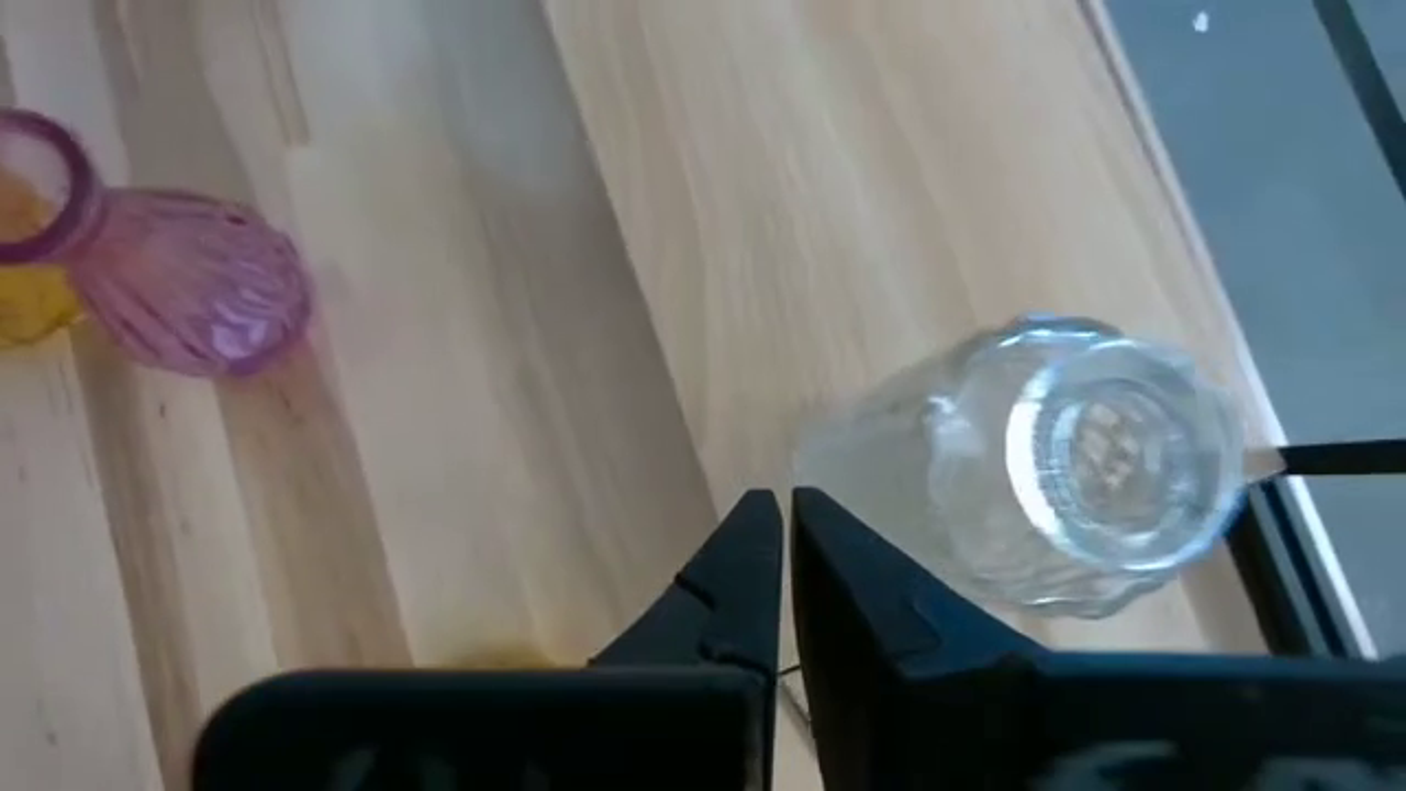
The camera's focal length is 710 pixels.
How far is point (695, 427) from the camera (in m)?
0.233
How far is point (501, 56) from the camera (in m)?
0.294
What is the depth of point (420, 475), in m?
0.265
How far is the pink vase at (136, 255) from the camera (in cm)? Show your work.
Real size ≈ 4.2 cm
Opposite edges: (105, 326), (164, 192)
Apparent size = sqrt((164 - 105)^2 + (326 - 192)^2) = 146 px
Distance from the camera = focal length * real size / apparent size = 710 * 4.2 / 146 = 20.4 cm
